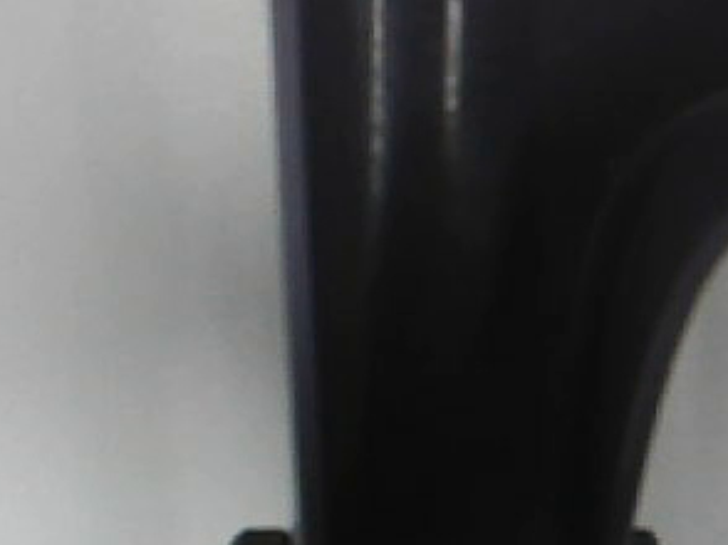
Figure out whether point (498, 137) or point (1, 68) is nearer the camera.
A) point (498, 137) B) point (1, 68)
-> A) point (498, 137)
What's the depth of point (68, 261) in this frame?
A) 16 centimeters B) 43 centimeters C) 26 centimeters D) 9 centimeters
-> A) 16 centimeters
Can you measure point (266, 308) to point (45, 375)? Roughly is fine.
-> 3 centimeters
